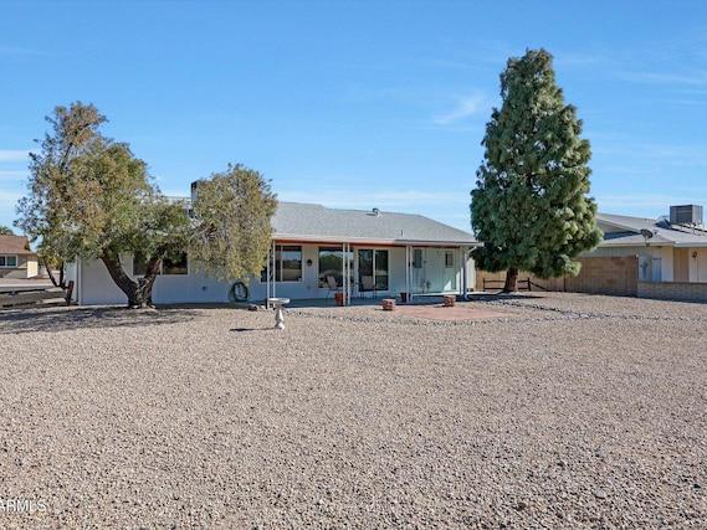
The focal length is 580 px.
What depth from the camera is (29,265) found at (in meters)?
48.7

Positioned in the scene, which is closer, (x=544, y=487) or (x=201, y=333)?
(x=544, y=487)

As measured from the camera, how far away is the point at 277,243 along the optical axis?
19738mm

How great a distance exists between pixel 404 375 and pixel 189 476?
4317 millimetres

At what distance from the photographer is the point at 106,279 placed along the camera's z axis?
19150 mm

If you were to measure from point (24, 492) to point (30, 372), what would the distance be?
187 inches

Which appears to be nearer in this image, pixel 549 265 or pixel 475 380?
pixel 475 380

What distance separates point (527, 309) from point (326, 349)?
10132 mm

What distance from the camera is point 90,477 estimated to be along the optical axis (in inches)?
179

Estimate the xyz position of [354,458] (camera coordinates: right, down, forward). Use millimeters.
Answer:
(11, 1675, 4996)

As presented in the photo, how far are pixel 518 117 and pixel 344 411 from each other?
19847 mm

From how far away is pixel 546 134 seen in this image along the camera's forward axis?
22.9m

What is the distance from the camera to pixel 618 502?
415 cm

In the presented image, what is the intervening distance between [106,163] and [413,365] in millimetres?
9423

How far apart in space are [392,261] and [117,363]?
1566cm

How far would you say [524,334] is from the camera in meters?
12.7

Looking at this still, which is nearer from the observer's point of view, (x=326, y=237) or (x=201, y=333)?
(x=201, y=333)

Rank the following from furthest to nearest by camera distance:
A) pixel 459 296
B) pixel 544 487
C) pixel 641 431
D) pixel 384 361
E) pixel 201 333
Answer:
pixel 459 296
pixel 201 333
pixel 384 361
pixel 641 431
pixel 544 487

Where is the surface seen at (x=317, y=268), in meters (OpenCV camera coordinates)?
(-1.37, 0.14, 22.03)

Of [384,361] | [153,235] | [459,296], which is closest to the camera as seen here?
[384,361]

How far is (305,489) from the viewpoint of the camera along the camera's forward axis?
4.36 meters

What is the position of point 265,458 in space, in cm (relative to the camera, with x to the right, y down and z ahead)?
(-76, 167, 498)

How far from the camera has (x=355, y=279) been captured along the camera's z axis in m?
22.7
